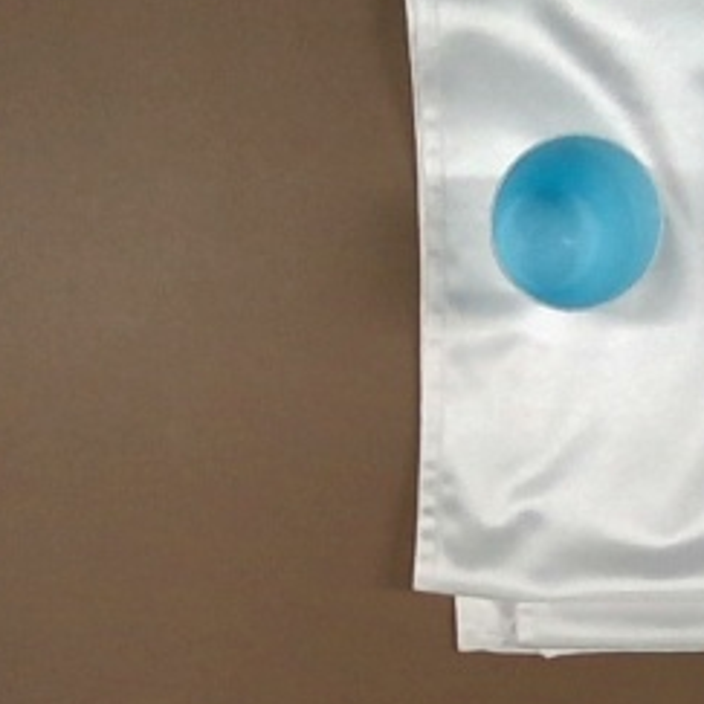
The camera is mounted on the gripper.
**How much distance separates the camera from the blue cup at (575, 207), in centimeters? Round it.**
48 cm.

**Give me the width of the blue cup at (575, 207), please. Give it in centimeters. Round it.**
7 cm.

